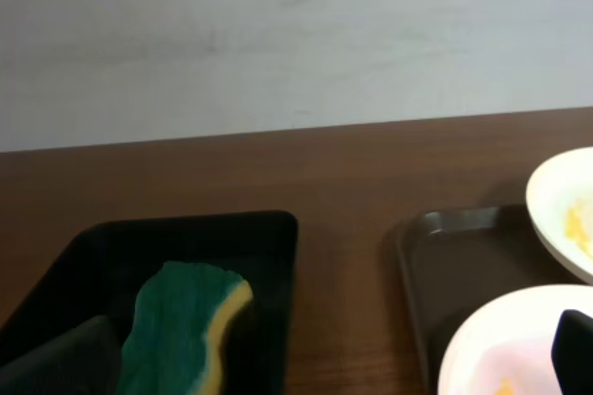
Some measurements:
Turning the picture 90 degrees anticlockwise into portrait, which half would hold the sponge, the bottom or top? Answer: Bottom.
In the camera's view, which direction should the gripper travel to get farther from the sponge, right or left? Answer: Right.
